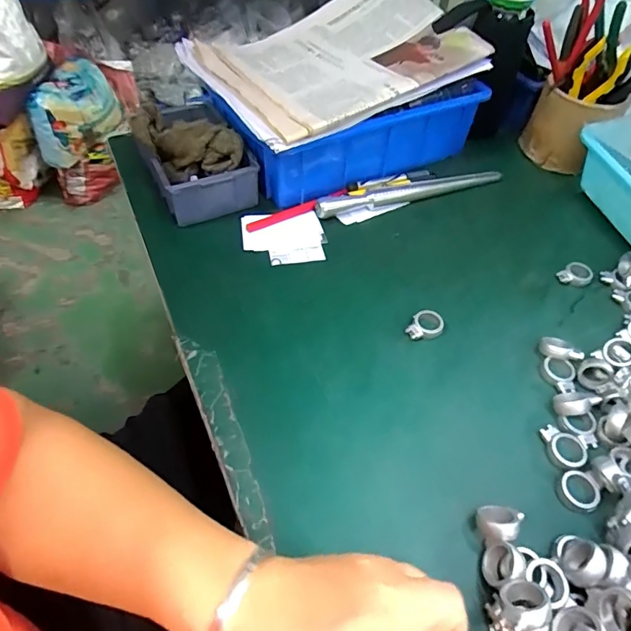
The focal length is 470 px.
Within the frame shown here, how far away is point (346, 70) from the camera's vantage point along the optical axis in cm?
49.8

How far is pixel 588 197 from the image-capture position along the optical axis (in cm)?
52.6

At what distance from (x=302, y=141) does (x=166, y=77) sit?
2191mm

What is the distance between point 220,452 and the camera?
33.9 centimetres

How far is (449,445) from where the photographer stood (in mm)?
346

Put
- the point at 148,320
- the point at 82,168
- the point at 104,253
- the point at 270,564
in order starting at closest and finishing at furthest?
1. the point at 270,564
2. the point at 148,320
3. the point at 104,253
4. the point at 82,168

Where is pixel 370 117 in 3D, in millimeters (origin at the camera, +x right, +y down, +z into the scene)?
(56, -202, 464)

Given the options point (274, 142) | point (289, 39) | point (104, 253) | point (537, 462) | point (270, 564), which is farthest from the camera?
point (104, 253)

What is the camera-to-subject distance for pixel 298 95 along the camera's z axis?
18.49 inches

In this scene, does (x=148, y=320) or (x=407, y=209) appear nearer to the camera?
(x=407, y=209)

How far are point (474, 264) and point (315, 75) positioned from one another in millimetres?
267

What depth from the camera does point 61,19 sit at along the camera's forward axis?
2.278 meters

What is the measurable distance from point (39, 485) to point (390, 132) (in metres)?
0.431

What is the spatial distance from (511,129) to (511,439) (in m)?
0.439

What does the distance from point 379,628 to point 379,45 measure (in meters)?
0.537

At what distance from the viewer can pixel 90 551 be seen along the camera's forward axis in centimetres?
26.6

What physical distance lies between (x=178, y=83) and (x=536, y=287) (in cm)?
222.1

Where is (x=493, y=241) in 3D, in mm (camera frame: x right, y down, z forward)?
(192, -80, 490)

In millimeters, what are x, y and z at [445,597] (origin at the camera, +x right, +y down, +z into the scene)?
(67, 144, 245)

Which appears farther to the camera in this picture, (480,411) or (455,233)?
(455,233)

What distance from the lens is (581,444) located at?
0.342m

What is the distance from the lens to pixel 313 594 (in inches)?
9.32

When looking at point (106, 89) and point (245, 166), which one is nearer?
point (245, 166)
